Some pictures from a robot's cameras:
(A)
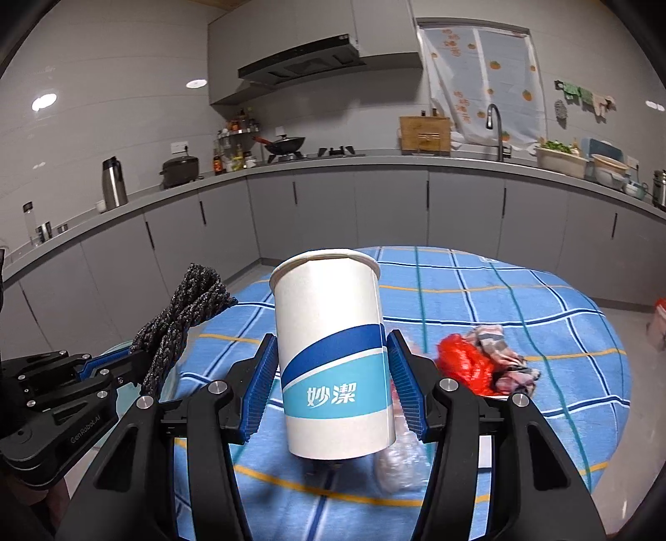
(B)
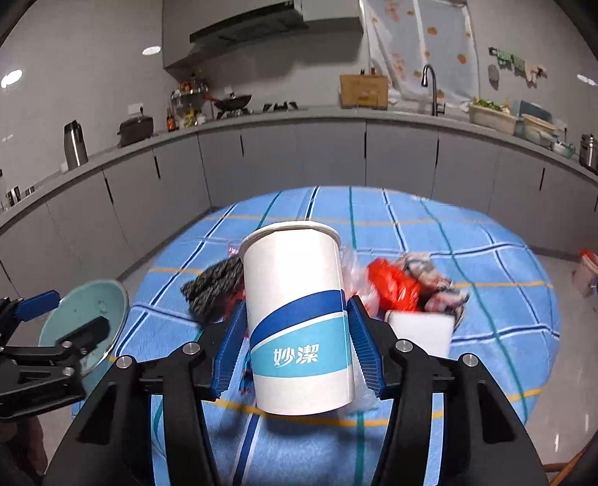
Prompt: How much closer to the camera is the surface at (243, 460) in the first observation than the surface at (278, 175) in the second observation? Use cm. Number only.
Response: 138.5

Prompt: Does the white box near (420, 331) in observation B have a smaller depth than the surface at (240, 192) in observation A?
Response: Yes

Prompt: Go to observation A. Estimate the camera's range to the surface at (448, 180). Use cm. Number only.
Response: 117.2

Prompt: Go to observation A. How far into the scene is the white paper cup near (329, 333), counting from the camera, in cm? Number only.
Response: 9.6

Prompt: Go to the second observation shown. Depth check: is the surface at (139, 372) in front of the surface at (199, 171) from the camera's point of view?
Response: Yes

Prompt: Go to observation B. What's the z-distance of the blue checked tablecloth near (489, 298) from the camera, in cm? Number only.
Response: 21.0

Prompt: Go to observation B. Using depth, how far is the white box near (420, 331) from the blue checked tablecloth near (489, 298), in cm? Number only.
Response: 15.8

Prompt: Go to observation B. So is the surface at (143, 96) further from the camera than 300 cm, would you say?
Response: No

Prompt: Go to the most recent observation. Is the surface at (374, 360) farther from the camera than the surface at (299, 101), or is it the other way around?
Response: surface at (299, 101)

